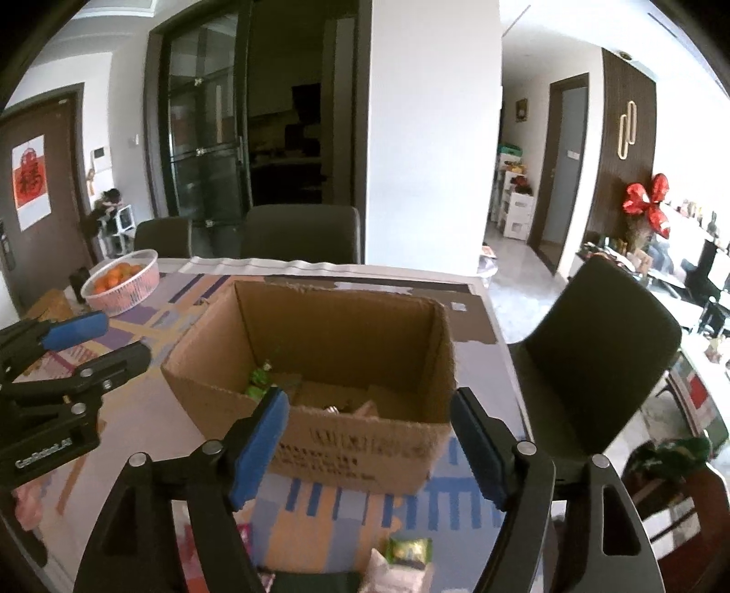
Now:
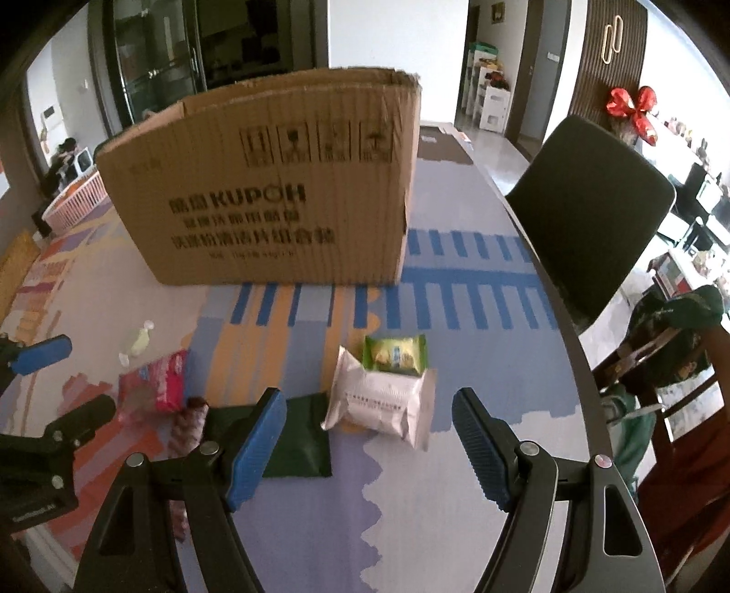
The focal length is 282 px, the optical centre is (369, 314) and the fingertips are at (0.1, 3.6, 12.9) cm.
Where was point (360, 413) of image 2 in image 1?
[382, 591]
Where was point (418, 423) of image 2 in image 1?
out of view
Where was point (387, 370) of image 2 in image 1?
[402, 562]
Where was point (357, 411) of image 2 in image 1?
[380, 589]
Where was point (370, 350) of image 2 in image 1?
[392, 548]
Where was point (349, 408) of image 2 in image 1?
[375, 588]
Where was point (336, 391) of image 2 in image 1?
[367, 577]
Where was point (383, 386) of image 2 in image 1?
[398, 577]
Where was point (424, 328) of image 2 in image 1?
[433, 529]
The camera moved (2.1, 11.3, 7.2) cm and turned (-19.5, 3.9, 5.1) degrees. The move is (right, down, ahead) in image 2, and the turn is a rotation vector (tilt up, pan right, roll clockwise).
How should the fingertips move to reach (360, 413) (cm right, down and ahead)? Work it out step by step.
In image 1: (382, 591)
Lens distortion: too large to triangulate
Depth by eye ~ 14.4 cm
Right of the camera ~ -0.5 cm
Down from the camera ~ 5.3 cm
From the fingertips = (right, down, depth) - fingertips = (-0.5, 5.3, 14.4) - (0.1, 3.6, 12.9) = (-0.6, 1.7, 1.5) cm
Would closing now pinch that exact spot? no
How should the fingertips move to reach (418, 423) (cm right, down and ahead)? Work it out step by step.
In image 1: out of view, so can't triangulate
Depth by eye ~ 15.0 cm
Right of the camera ~ 2.8 cm
Down from the camera ~ 6.2 cm
From the fingertips = (right, down, depth) - fingertips = (2.8, 6.2, 15.0) - (0.1, 3.6, 12.9) = (2.7, 2.6, 2.1) cm
Would closing now pinch that exact spot? no
